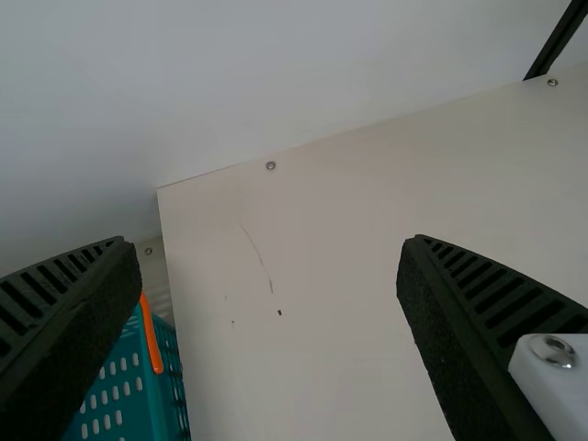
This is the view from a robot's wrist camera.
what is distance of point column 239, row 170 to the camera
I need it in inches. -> about 20.9 inches
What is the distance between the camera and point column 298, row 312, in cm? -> about 43.6 centimetres
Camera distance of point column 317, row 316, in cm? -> about 43.2 centimetres
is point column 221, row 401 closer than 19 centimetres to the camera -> nope
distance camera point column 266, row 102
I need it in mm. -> about 442 millimetres
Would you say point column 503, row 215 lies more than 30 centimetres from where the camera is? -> yep
